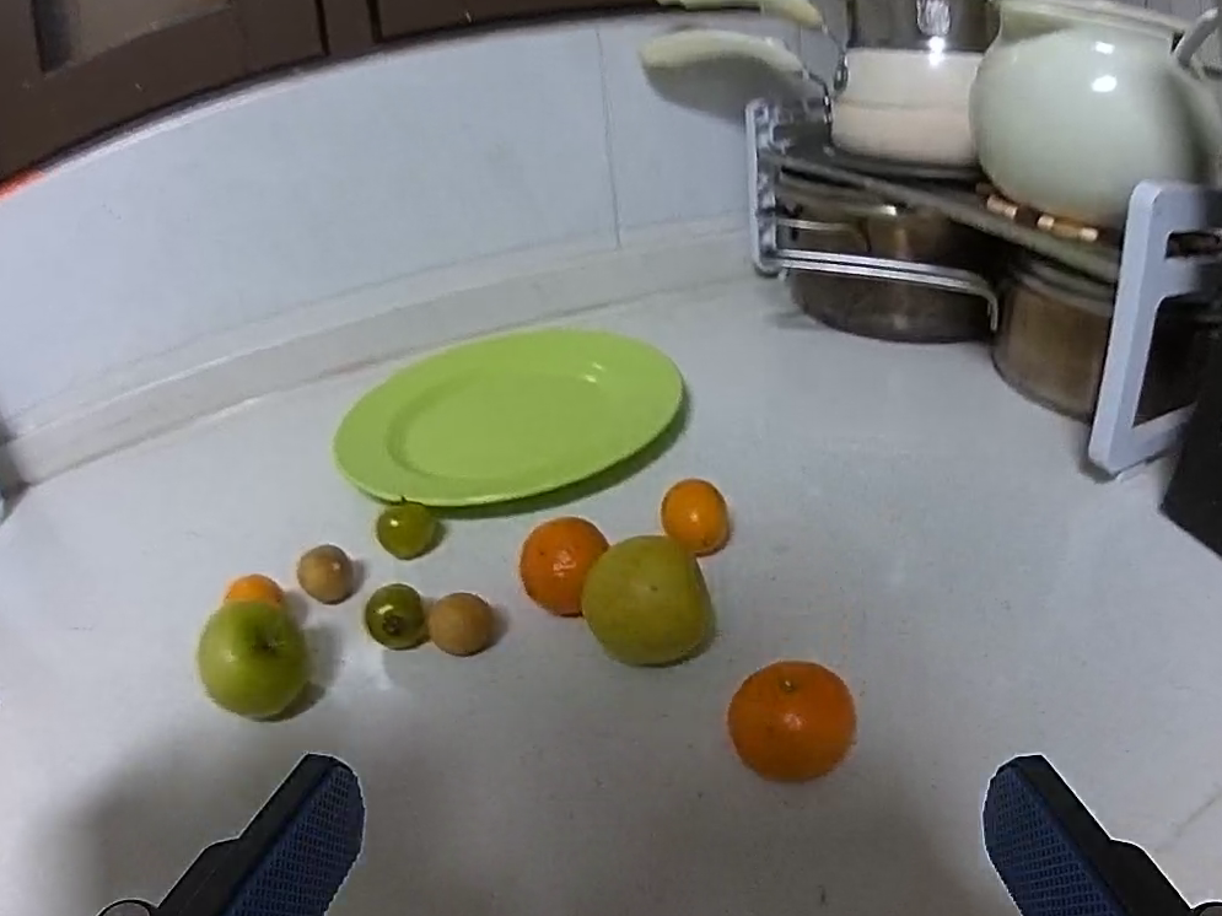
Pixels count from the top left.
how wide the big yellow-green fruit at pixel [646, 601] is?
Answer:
I'd say 4.7 centimeters.
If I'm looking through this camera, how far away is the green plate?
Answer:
The camera is 47.9 centimeters from the green plate.
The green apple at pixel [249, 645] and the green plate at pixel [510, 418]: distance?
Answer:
I'd say 25.1 centimeters.
